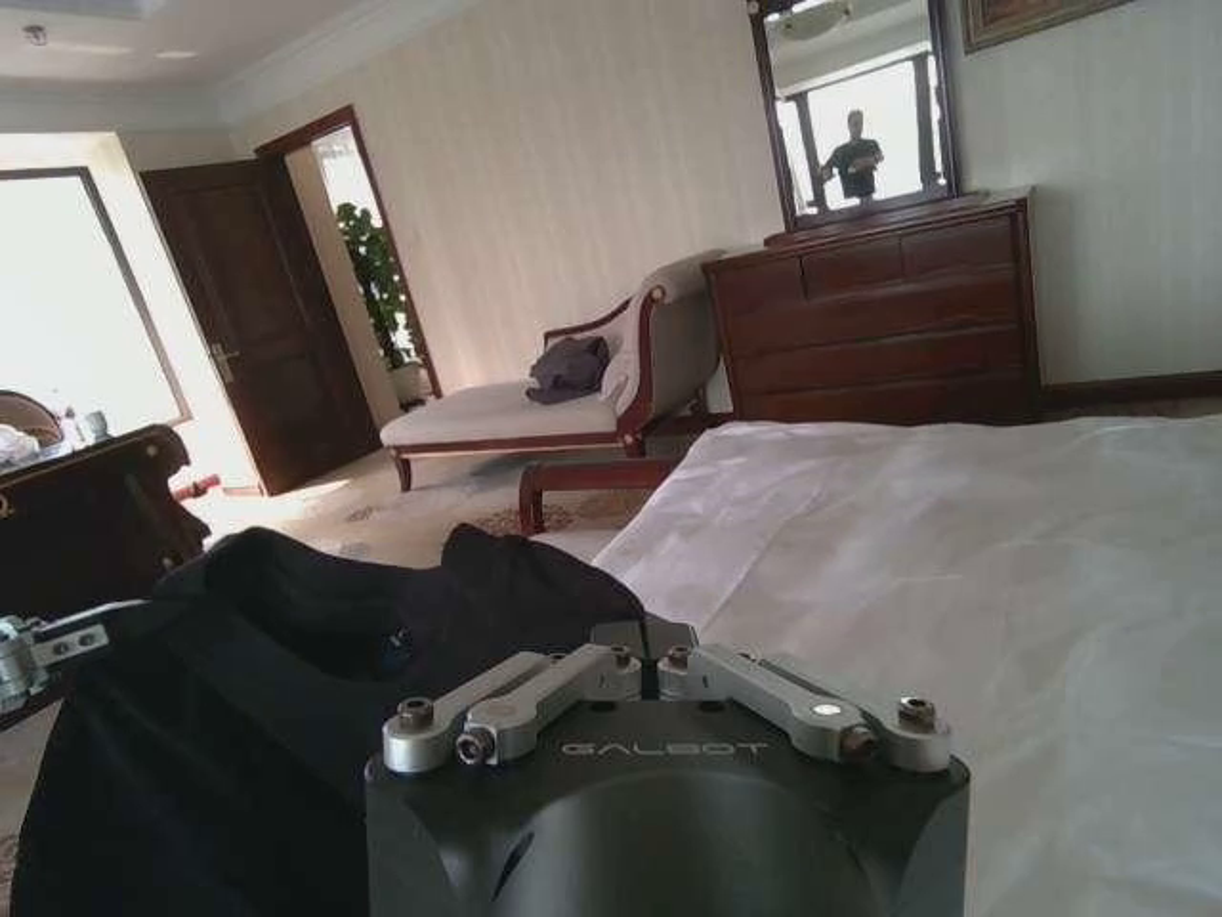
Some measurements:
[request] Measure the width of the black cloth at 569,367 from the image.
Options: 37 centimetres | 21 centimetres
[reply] 37 centimetres
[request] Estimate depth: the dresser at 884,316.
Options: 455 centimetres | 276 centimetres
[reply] 276 centimetres
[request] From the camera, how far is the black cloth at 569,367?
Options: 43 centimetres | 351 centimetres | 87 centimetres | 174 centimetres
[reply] 351 centimetres
